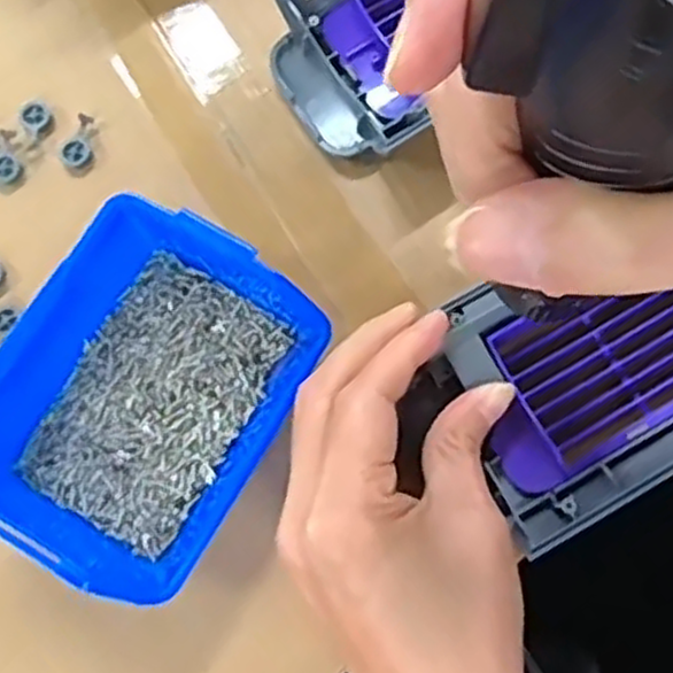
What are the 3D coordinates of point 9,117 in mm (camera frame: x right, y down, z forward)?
(-128, -88, 347)

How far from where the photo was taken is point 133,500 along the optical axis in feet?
0.974

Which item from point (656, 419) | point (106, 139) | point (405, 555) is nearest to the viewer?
point (405, 555)

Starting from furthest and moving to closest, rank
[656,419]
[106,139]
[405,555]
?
[106,139] → [656,419] → [405,555]

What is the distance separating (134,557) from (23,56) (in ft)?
0.674

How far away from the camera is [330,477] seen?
24.0 centimetres

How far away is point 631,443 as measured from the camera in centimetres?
27.6

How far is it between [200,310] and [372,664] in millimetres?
131

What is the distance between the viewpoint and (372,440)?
0.246 m

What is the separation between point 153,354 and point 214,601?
87 millimetres

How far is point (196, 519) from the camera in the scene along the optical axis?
295 millimetres

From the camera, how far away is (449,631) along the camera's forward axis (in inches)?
9.25

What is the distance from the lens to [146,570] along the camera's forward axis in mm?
289

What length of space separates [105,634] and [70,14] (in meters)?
0.243

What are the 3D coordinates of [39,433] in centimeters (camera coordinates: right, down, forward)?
(-10.0, 3.2, 30.7)

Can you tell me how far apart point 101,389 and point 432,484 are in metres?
0.120

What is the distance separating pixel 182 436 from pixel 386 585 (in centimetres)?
9.8

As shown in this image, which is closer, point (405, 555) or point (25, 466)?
point (405, 555)

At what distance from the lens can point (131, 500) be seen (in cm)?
29.7

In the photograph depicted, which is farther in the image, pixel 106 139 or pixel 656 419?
pixel 106 139

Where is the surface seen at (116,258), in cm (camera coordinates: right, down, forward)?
(-7.2, -2.6, 29.1)

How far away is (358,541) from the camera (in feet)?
0.766
